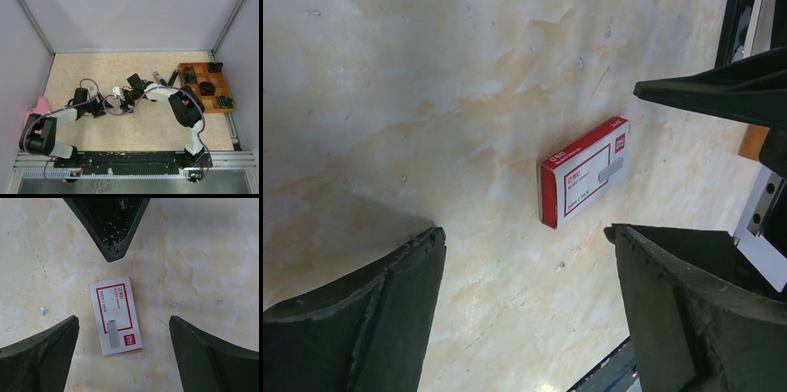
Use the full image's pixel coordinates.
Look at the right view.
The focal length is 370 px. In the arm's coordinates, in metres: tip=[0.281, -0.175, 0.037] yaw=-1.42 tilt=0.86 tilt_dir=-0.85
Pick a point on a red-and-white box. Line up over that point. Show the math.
Red-and-white box: pixel (584, 172)
Where the gripper would land: (484, 211)
Gap right in the picture ≈ 0.059 m
Gap up in the picture ≈ 0.005 m
Picture right, in the arm's axes = (cos(yaw), sin(yaw)) = (cos(-1.42), sin(-1.42)) = (0.150, -0.989)
Picture up, in the arm's axes = (-sin(yaw), cos(yaw)) = (0.989, 0.150)
Move = gap right × picture right + gap up × picture up = 0.059 × (0.150, -0.989) + 0.005 × (0.989, 0.150) = (0.014, -0.058) m
Goal = tip + move = (0.281, -0.175) + (0.014, -0.058) = (0.295, -0.233) m
Distance to move = √(0.014² + (-0.058)²) = 0.060 m
Lined up before the move (within 0.02 m)? 0.060 ≥ 0.02, so no
